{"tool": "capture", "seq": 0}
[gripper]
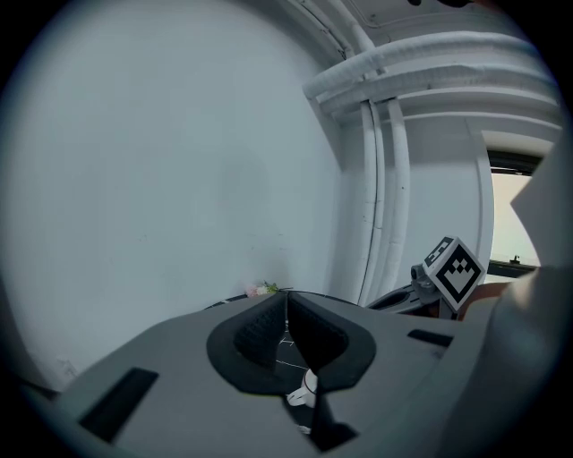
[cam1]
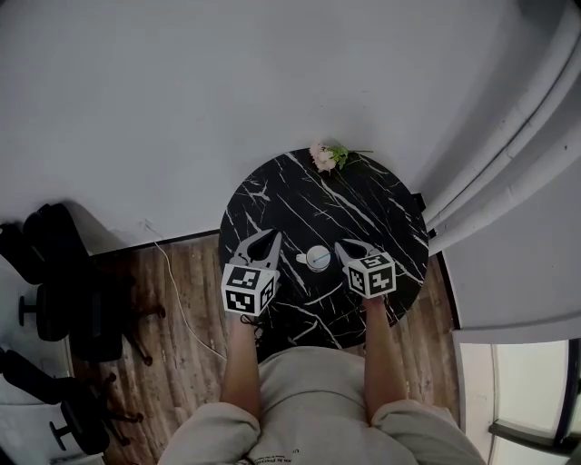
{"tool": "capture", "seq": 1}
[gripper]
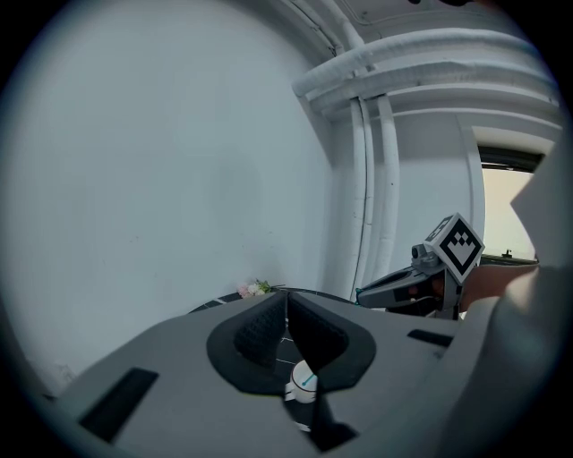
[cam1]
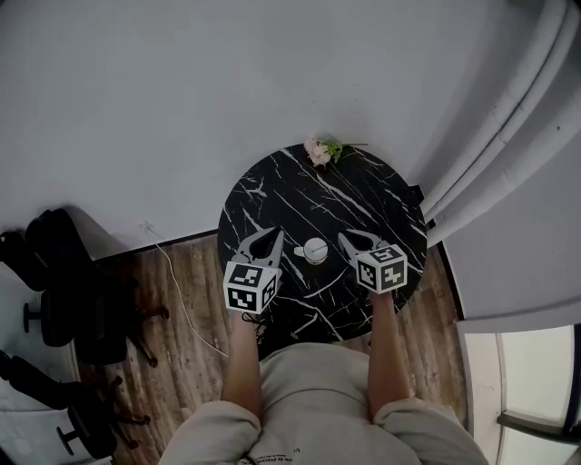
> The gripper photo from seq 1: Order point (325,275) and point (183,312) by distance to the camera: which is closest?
Point (183,312)
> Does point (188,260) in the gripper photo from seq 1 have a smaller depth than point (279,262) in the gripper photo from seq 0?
Yes
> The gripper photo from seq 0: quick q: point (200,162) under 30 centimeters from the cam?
No
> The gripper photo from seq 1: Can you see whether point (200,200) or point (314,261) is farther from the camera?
Point (314,261)
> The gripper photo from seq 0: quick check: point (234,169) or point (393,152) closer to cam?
Point (234,169)
